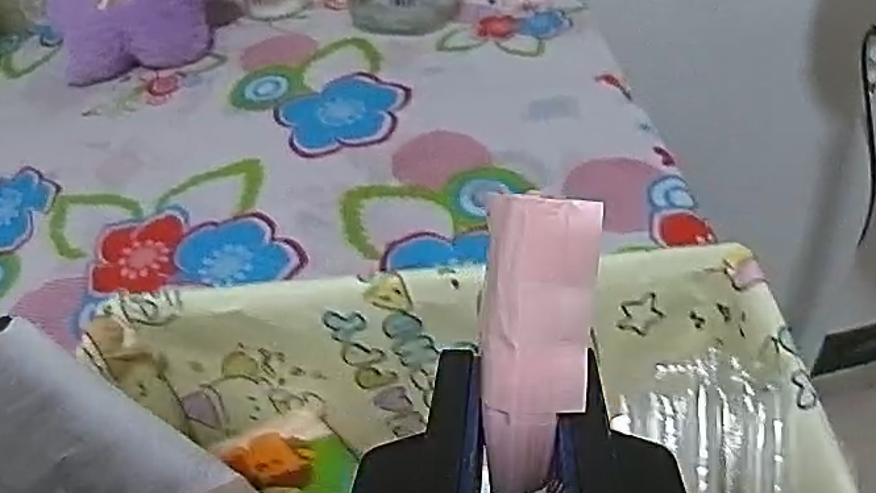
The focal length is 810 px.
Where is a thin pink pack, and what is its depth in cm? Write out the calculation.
Pixel: (540, 310)
Edges: (478, 343), (587, 352)
Apparent size = √((587 - 478)² + (352 - 343)²) = 109 px
True size ≈ 1.4 cm
Distance = focal length · true size / apparent size = 810 · 1.4 / 109 = 10.4 cm
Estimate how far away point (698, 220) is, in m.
0.40
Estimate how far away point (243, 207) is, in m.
0.42
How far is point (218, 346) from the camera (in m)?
0.23
